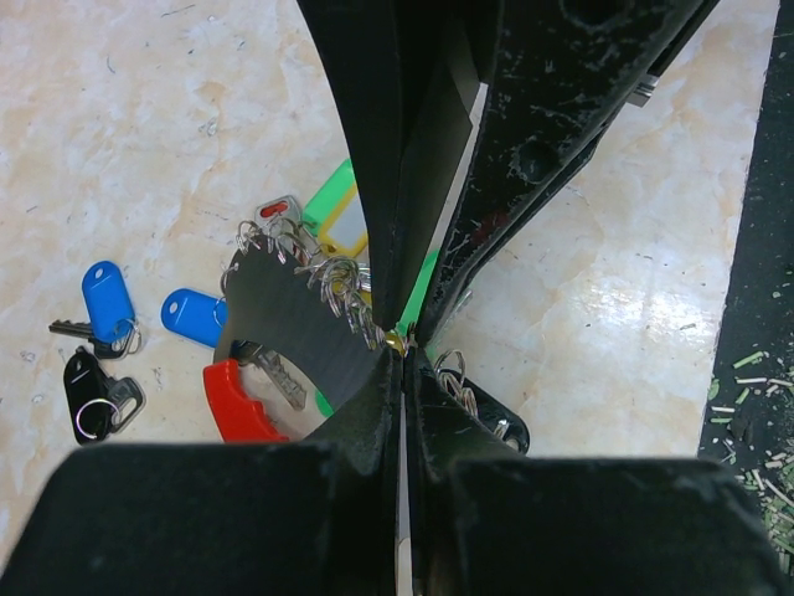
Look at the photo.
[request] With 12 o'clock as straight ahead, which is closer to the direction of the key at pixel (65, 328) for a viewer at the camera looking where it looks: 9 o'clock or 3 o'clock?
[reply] 9 o'clock
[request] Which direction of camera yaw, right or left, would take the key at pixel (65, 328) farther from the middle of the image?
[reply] right
